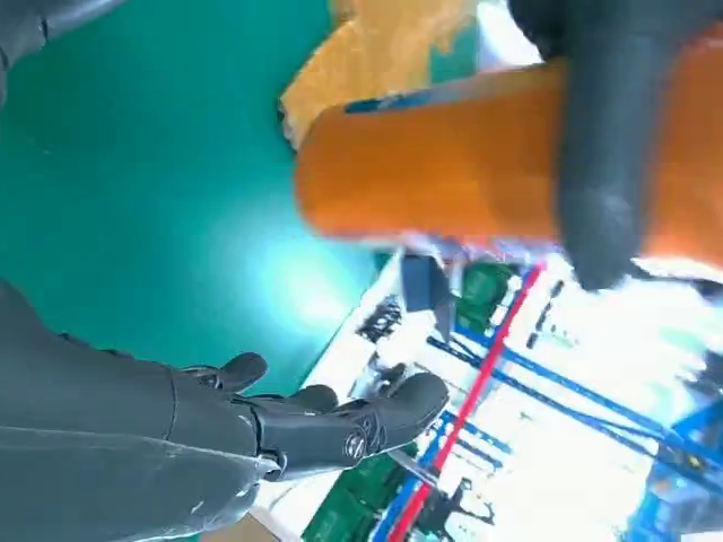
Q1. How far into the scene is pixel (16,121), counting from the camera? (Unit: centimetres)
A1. About 25.9 cm from the camera.

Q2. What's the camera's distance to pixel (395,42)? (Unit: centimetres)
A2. It's about 57.2 cm away.

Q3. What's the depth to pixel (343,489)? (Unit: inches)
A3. I'd say 96.4 in.

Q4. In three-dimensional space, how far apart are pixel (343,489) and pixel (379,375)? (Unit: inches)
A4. Estimated: 61.7 in.

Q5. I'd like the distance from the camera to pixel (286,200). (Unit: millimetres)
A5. 522 mm.

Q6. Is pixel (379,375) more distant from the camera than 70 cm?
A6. Yep.

